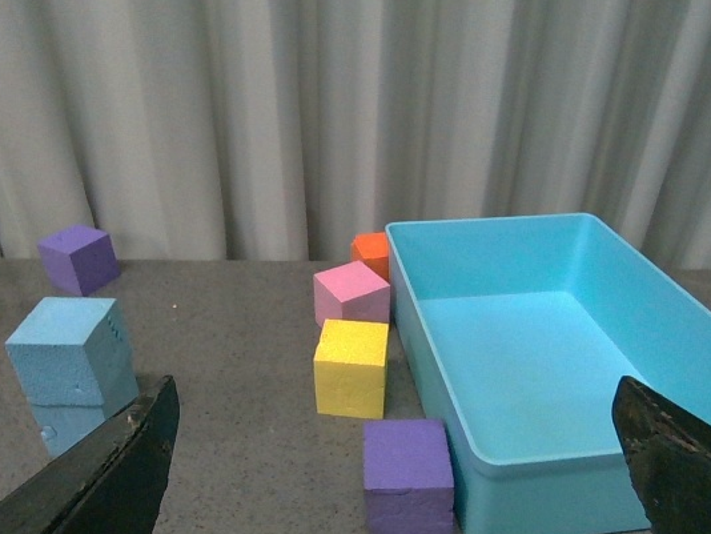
(1) which one is more distant pixel x=366, y=342 or pixel x=147, y=321
Reply in plain English.
Solution: pixel x=147, y=321
(2) Determine whether pixel x=105, y=288 or pixel x=358, y=497 is closer to the camera. Reply in plain English.
Solution: Pixel x=358, y=497 is closer to the camera.
(3) Farther one, pixel x=693, y=221 or pixel x=674, y=353? Reply in plain English.
Solution: The more distant is pixel x=693, y=221.
(4) how far apart pixel x=674, y=353 and pixel x=147, y=321
Reply in plain English.
Solution: Around 52.8 cm.
(5) Depth of pixel x=167, y=286 from the viewer? Reply in plain English.
Solution: Approximately 65.1 cm.
(6) In three-dimensional space, how far apart are pixel x=693, y=221 and pixel x=366, y=342? Reply in plain English.
Solution: My estimate is 51.6 cm.
